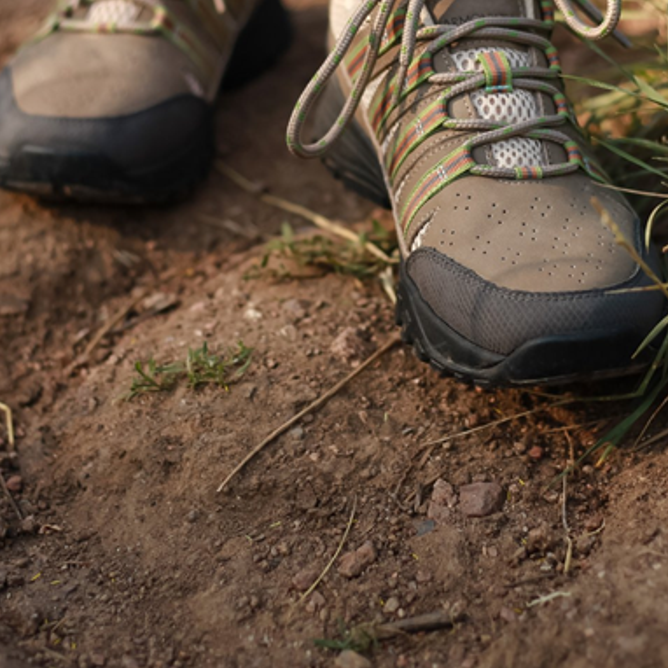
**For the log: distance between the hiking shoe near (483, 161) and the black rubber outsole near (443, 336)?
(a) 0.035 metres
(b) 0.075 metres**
b

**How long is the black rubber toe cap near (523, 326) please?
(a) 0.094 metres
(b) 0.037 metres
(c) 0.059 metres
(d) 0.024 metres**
a

